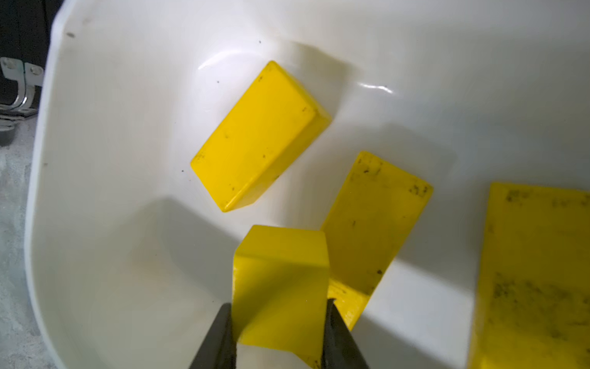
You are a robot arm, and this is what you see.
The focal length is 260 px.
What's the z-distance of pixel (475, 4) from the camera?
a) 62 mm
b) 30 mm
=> a
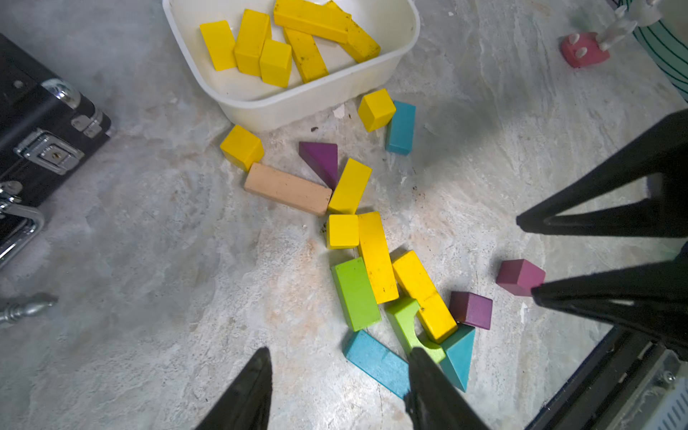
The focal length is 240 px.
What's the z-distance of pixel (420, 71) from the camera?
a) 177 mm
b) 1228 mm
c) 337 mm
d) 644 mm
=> c
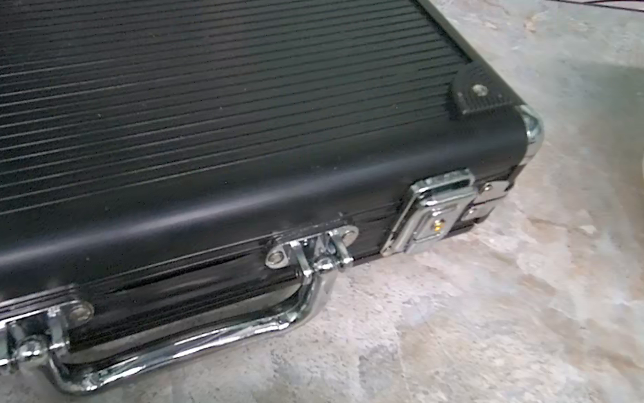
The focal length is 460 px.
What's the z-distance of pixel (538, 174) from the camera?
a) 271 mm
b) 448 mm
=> a
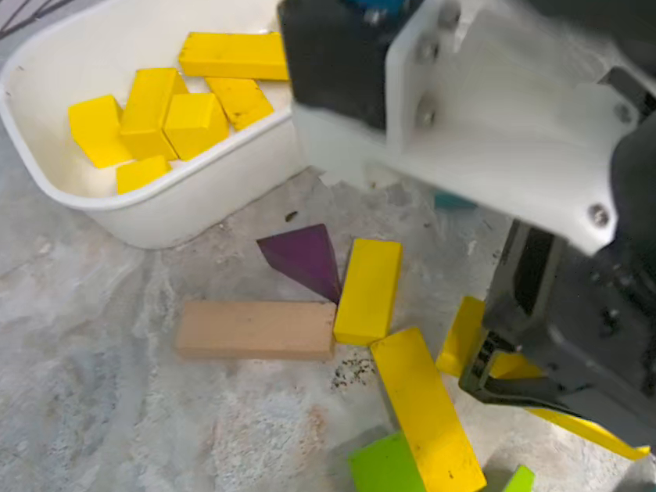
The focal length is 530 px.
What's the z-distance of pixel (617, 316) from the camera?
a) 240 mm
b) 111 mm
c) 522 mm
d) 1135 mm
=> b
